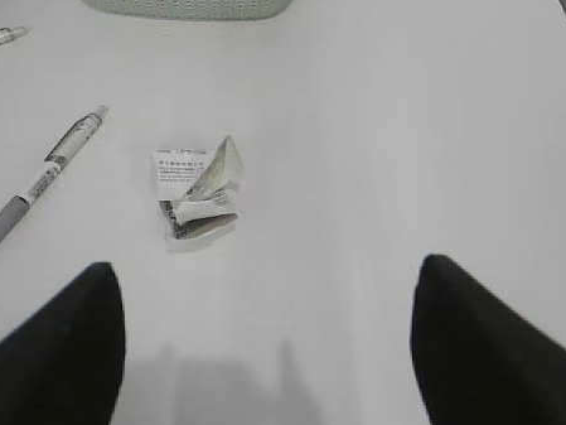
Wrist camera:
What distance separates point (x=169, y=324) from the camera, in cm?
Approx. 36.2 centimetres

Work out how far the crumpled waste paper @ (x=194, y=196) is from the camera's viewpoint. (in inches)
Approx. 15.5 inches

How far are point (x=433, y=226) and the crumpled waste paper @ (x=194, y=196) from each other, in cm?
Approx. 15.7 centimetres

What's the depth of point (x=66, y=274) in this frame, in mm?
Approx. 377 millimetres

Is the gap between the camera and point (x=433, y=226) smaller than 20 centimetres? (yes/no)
No

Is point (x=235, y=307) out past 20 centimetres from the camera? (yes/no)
Yes

